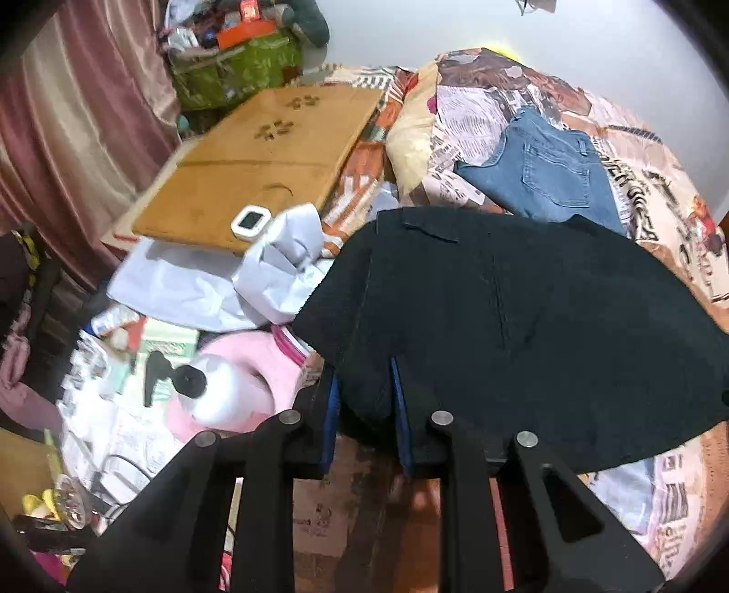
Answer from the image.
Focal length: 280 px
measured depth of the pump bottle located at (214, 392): 0.20 metres
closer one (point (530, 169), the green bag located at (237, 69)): point (530, 169)
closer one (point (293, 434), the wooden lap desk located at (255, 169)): point (293, 434)
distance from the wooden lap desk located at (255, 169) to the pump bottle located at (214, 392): 0.32 metres
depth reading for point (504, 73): 0.43 metres
